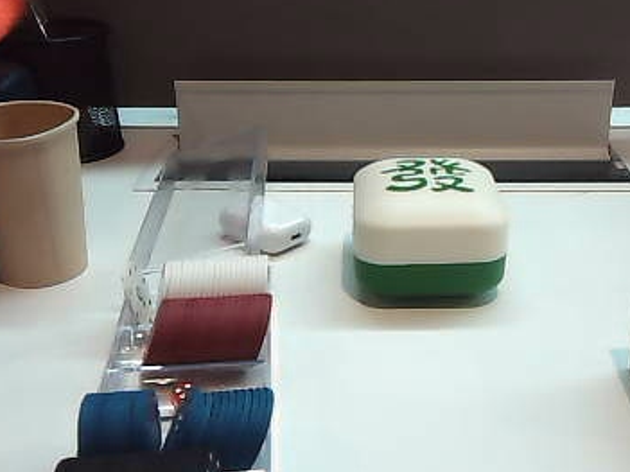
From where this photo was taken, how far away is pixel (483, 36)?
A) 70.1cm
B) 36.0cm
A
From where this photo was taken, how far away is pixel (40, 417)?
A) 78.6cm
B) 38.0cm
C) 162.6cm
B
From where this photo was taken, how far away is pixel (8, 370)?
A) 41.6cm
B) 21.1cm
A
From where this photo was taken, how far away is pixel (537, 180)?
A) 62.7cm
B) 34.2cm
A
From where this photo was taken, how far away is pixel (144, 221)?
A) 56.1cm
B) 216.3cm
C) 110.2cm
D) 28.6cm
A
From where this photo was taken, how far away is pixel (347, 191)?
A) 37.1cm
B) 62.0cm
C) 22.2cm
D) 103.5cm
B
